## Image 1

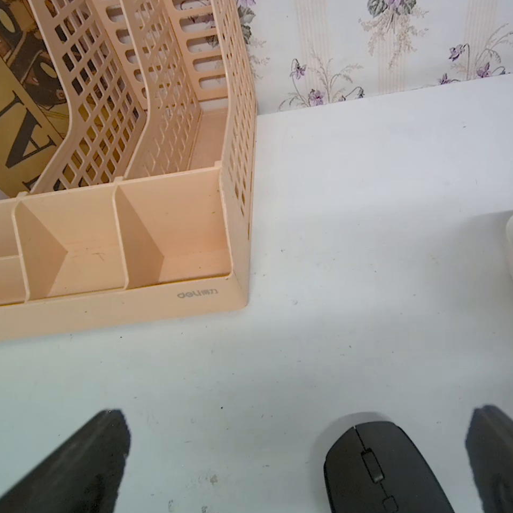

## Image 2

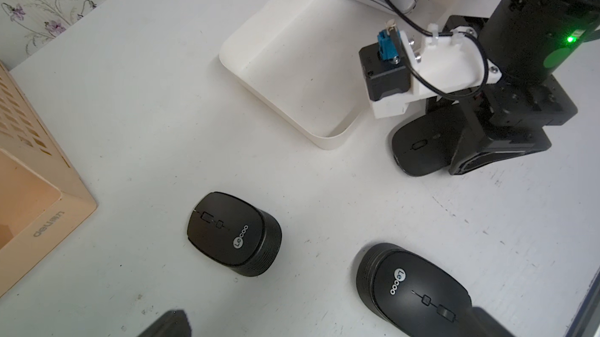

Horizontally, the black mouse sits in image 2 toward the right.
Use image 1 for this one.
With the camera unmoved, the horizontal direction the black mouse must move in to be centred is left.
